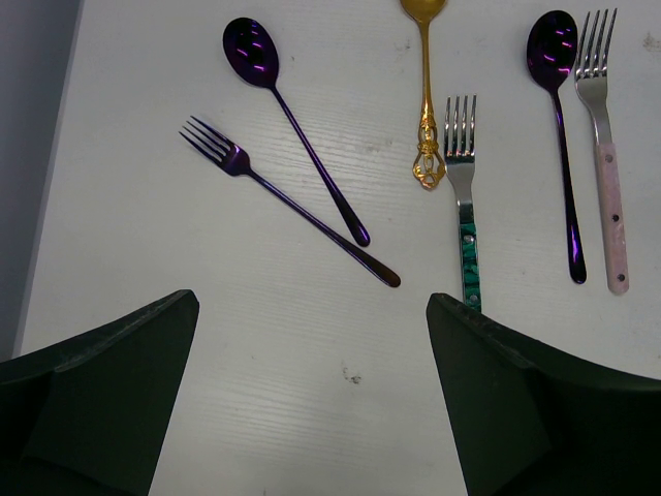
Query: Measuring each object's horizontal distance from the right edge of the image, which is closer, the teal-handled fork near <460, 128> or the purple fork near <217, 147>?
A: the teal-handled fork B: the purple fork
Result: A
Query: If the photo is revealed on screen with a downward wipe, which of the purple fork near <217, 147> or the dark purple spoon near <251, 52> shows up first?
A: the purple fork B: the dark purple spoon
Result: B
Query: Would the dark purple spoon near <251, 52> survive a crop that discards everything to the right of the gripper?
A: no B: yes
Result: B
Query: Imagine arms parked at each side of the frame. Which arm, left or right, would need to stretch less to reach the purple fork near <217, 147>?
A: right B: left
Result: B
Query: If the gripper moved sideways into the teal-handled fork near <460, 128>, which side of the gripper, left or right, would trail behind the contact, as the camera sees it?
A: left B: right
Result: A
